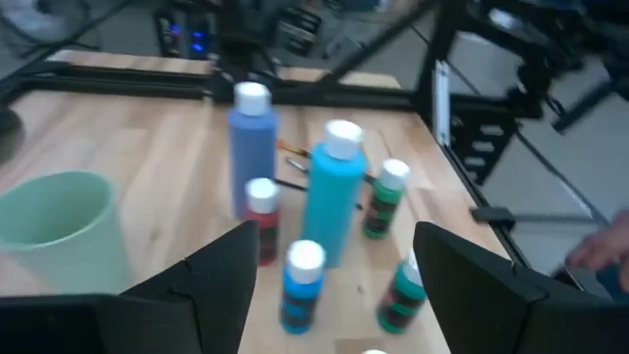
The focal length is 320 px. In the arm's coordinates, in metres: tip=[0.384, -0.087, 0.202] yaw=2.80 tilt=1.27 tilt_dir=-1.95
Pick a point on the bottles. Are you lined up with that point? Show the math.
Bottles: at (332, 202)
Spot straight below the gripper: below the picture
Error right in the picture ≈ 0.013 m
Error up in the picture ≈ 0.135 m
Picture right, in the arm's axes = (cos(yaw), sin(yaw)) = (cos(2.80), sin(2.80)) = (-0.942, 0.335)
Picture up, in the arm's axes = (-sin(yaw), cos(yaw)) = (-0.335, -0.942)
Move = error right × picture right + error up × picture up = 0.013 × (-0.942, 0.335) + 0.135 × (-0.335, -0.942) = (-0.057, -0.123) m
New position = tip + move = (0.384, -0.087) + (-0.057, -0.123) = (0.327, -0.210) m
Distance to move = √((-0.057)² + (-0.123)²) = 0.136 m
Lined up (within 0.02 m)? 0.136 ≥ 0.02, so no
